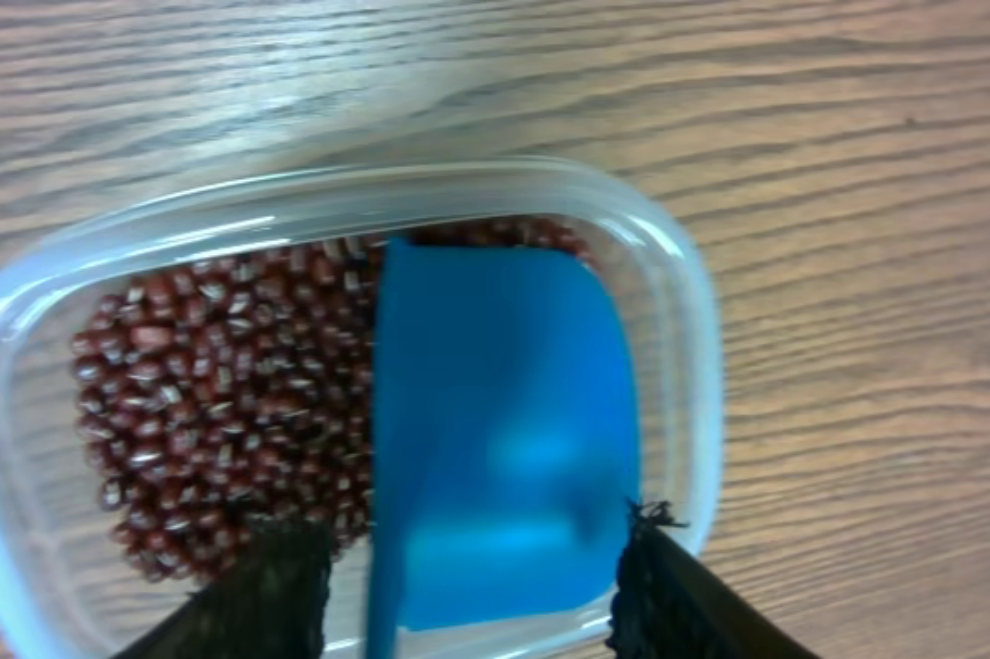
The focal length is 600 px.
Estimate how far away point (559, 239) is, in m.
0.154
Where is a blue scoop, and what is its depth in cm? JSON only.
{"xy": [506, 424], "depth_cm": 12.1}
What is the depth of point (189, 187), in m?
0.171
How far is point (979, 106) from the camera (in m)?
0.209
